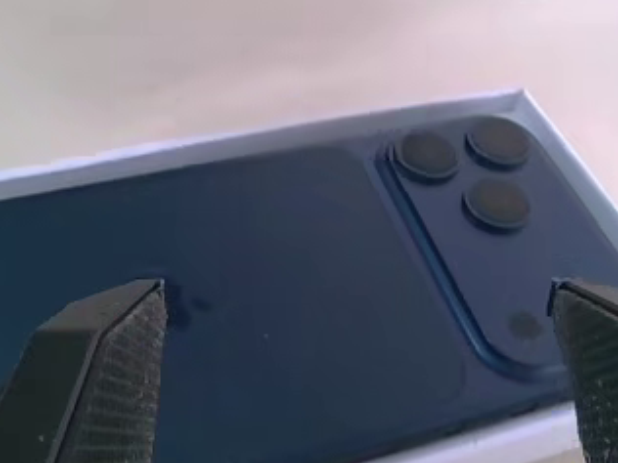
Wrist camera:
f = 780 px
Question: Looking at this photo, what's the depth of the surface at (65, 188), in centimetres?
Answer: Somewhere near 17.9 centimetres.

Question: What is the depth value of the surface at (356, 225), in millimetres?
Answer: Close to 178 millimetres.

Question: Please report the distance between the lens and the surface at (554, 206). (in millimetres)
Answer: The camera is 190 millimetres from the surface at (554, 206).

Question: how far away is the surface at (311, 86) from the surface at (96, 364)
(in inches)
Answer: Roughly 6.8 inches in a straight line.

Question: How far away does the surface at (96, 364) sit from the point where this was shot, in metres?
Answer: Close to 0.074 metres.

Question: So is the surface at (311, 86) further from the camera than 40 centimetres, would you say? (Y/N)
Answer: N

